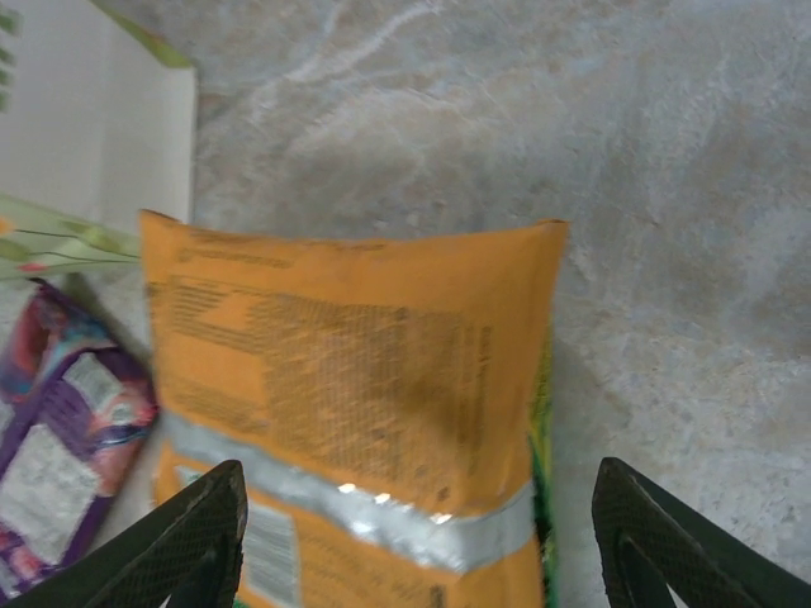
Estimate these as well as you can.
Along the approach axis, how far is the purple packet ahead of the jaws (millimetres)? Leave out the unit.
131
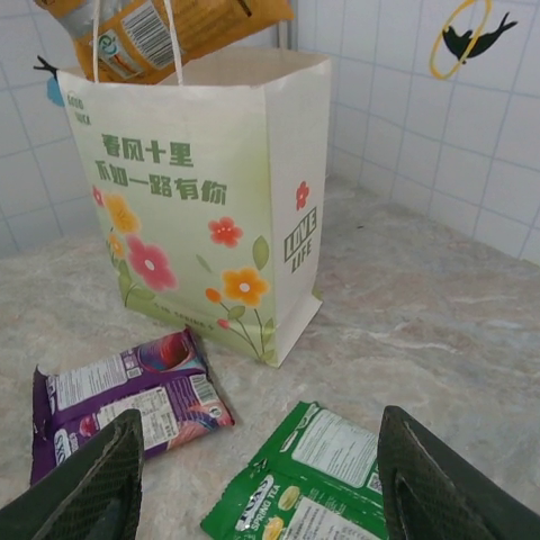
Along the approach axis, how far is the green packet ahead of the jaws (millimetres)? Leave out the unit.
145
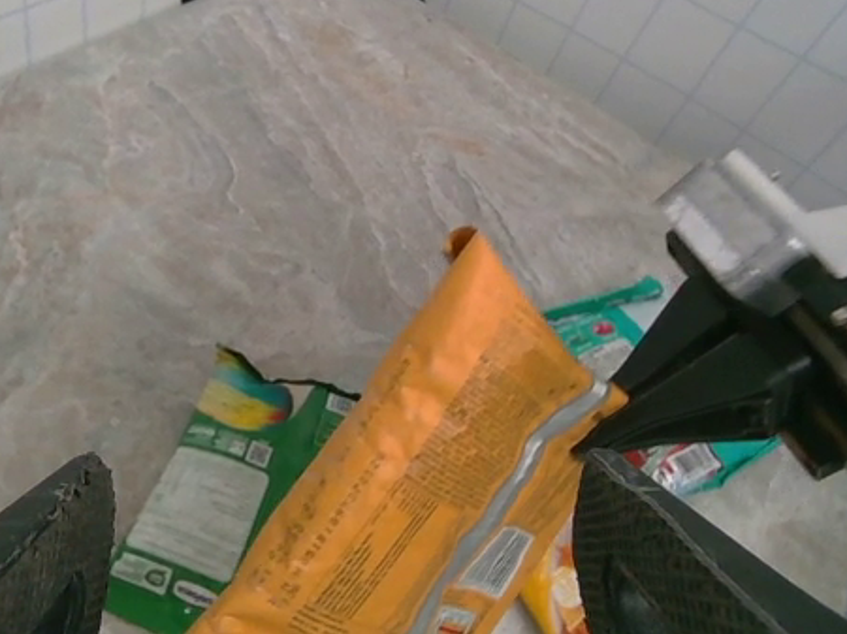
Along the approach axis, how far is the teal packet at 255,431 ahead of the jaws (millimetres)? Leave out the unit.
245
